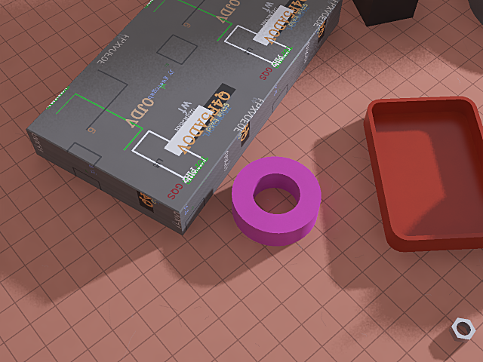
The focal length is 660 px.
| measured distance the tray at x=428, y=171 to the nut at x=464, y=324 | 4.5 in |
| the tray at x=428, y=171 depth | 18.5 in |
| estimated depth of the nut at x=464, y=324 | 16.1 in |
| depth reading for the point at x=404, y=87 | 20.3 in |
